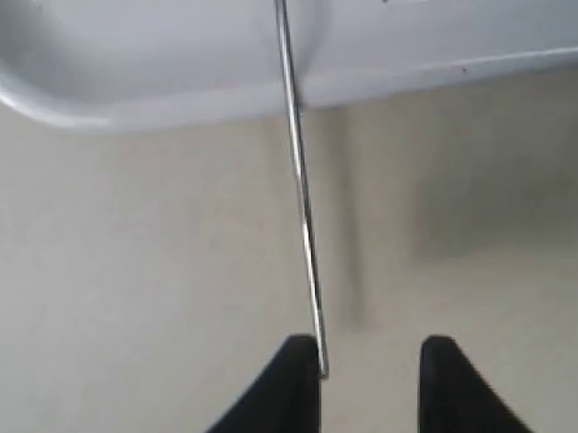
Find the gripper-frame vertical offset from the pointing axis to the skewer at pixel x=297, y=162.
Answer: Up: 2.9 cm
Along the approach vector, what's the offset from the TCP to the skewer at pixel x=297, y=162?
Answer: ~4.5 cm
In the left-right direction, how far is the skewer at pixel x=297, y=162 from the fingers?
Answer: Left: 1.8 cm
